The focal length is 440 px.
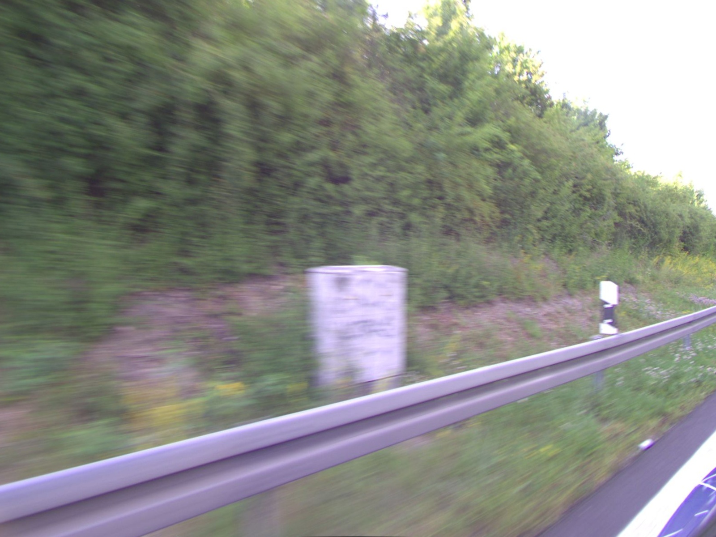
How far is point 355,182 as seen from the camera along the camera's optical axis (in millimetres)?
7704

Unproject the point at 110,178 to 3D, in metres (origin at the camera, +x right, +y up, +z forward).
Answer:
(-3.24, 1.14, 5.78)

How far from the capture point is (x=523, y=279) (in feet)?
30.8

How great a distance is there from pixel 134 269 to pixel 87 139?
1.68 metres

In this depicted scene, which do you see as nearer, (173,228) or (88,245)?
(88,245)

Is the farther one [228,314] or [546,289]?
[546,289]

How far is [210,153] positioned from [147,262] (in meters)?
1.81

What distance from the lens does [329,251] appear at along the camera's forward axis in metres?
7.57

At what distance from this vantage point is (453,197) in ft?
32.2

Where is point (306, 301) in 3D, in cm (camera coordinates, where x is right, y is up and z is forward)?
(-56, -35, 484)

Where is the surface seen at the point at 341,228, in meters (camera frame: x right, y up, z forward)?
(-0.30, 0.72, 8.16)

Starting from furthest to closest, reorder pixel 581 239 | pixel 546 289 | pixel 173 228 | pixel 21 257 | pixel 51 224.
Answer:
1. pixel 581 239
2. pixel 546 289
3. pixel 173 228
4. pixel 51 224
5. pixel 21 257

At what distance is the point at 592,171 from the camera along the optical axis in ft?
51.1

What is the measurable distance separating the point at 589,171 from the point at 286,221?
12.8m

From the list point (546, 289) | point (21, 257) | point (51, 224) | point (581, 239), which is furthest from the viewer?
point (581, 239)

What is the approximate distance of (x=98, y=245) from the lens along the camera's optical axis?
5.37 metres

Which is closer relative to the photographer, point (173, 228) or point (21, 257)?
point (21, 257)

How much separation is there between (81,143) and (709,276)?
1112 inches

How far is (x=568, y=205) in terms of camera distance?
13.8m

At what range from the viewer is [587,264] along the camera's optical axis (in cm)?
1291

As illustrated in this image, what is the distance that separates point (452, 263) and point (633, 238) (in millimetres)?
15830

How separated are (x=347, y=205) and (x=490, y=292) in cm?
323

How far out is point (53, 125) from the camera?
16.9ft
